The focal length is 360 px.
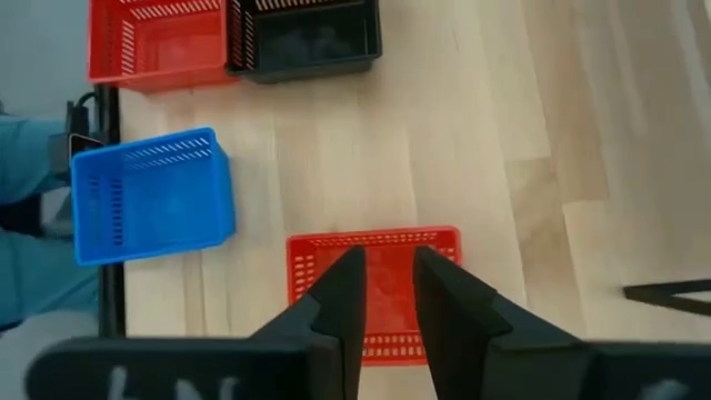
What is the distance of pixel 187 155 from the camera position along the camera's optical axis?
38.0 centimetres

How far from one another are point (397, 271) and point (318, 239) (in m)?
0.08

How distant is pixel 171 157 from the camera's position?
1.249ft

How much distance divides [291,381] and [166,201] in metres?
0.41

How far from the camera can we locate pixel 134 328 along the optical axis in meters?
0.36

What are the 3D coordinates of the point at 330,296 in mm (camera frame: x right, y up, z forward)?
(-5, -19, 70)

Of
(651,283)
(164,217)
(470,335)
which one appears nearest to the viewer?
(470,335)

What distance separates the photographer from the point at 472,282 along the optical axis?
79mm

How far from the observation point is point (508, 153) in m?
0.36

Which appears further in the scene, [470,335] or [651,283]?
[651,283]

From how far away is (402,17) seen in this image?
0.39 meters

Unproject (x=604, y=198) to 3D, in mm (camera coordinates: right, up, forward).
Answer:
(238, 3, 341)

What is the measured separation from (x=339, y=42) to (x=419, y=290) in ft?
1.17

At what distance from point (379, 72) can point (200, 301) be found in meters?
0.30

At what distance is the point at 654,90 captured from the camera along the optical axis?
0.35 m

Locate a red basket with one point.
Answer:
[372, 291]

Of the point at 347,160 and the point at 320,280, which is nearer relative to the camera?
the point at 320,280

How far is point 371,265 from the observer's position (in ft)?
1.15
